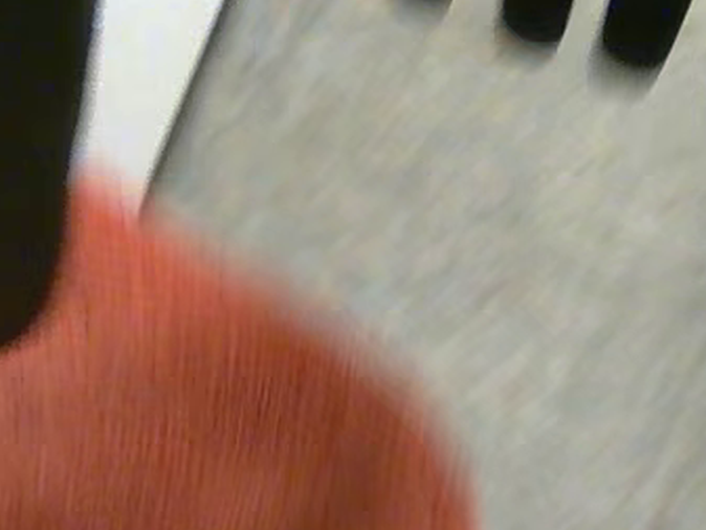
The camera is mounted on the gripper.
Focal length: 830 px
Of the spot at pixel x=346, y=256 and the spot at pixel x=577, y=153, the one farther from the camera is the spot at pixel x=346, y=256.
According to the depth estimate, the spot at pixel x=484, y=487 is 585 mm from the camera.
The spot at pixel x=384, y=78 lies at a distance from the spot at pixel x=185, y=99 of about 250 mm.
